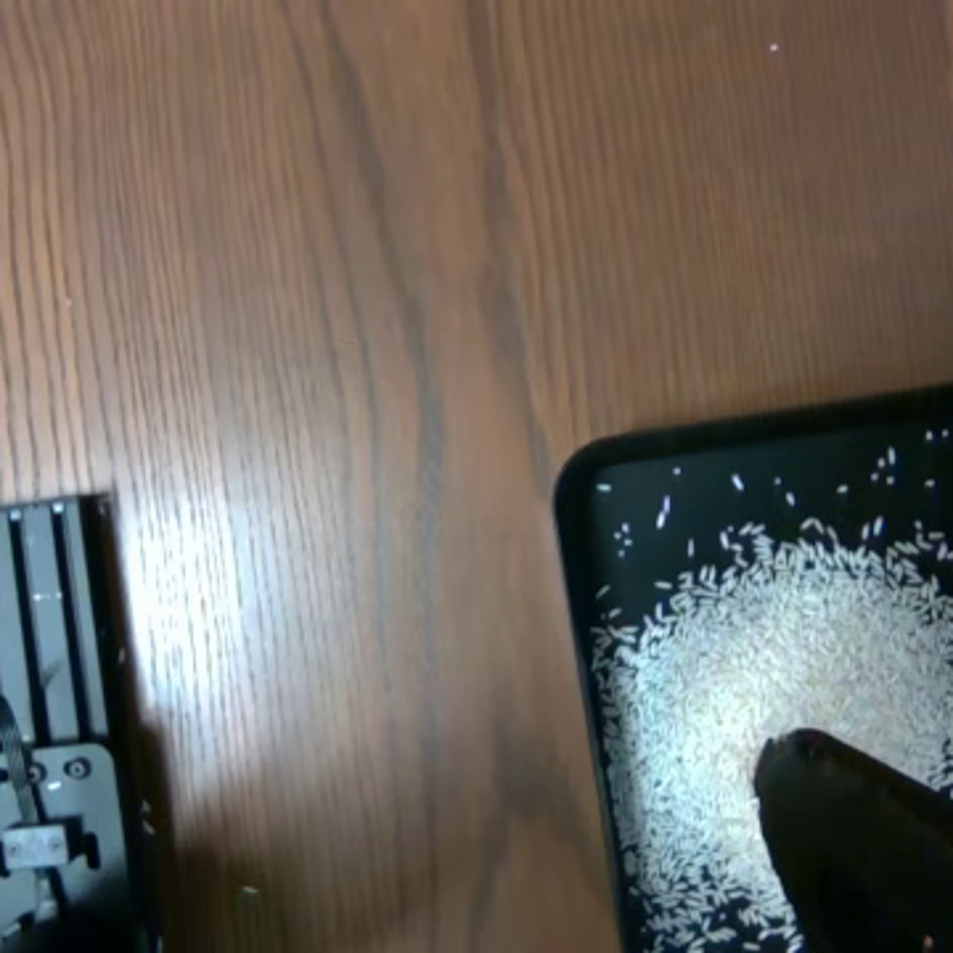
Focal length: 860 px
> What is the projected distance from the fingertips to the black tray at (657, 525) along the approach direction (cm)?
24.0
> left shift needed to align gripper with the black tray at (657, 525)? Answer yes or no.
no
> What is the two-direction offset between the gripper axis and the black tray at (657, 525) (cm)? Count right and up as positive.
[12.1, -10.2]
